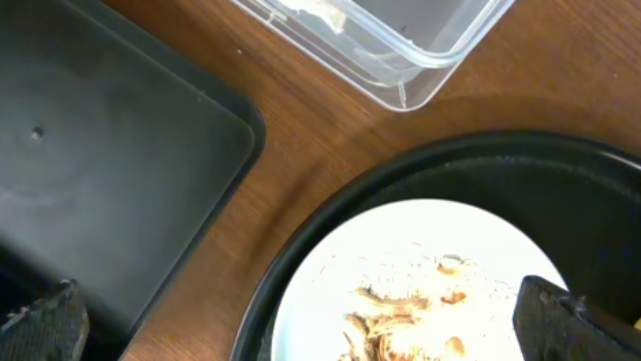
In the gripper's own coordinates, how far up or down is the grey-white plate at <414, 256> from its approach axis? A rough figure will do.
11 centimeters down
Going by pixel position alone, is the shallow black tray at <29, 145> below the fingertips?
no
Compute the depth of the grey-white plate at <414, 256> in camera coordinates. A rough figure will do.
28 centimeters
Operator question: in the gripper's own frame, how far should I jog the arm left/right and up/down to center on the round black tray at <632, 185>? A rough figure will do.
21 centimeters right, 8 centimeters down
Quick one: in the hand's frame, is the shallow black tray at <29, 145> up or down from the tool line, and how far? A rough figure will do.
5 centimeters down
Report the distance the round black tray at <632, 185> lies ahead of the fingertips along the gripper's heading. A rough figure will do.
17 centimeters
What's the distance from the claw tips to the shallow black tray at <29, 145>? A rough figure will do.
27 centimeters
